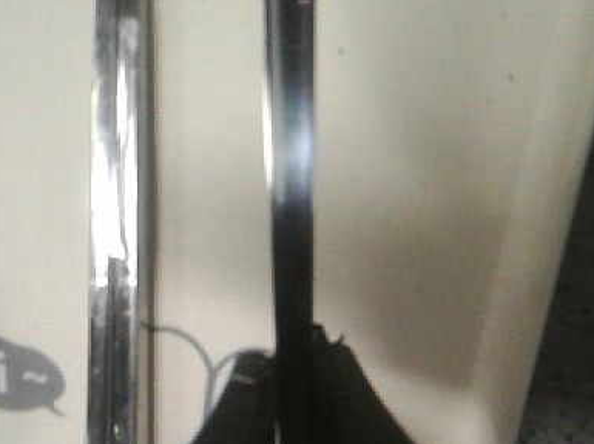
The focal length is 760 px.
How far back from the lens is the tray at x=443, y=80?
Options: 29 cm | 7 cm | 14 cm | 4 cm
Answer: 14 cm
Which one is deeper in the image, the spot at x=28, y=361 or the spot at x=321, y=336?
Options: the spot at x=28, y=361 | the spot at x=321, y=336
Answer: the spot at x=28, y=361
How far does the chopsticks at x=116, y=156 lie from the point of view of this shot?
Options: 2 cm | 5 cm | 16 cm | 9 cm
Answer: 16 cm
Estimate the camera's range to the spot at x=352, y=404.
Options: 9 cm | 6 cm
Answer: 9 cm
Camera distance of the spot at x=377, y=76?
Options: 29 cm | 4 cm | 7 cm | 15 cm
Answer: 15 cm
